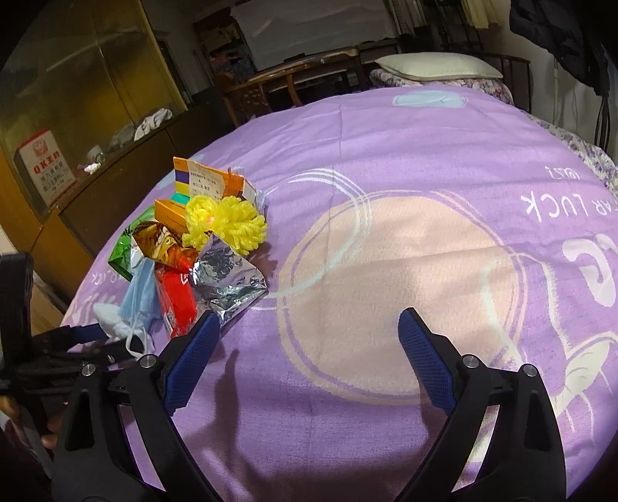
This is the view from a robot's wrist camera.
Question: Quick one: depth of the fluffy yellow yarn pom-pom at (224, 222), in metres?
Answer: 0.132 m

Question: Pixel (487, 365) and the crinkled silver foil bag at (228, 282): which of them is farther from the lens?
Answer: the crinkled silver foil bag at (228, 282)

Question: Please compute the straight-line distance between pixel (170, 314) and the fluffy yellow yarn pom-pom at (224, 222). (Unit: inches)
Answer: 2.7 in

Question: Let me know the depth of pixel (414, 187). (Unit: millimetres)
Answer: 183 mm

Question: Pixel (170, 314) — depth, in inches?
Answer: 5.0 in

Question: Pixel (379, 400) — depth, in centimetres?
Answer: 8.8 cm

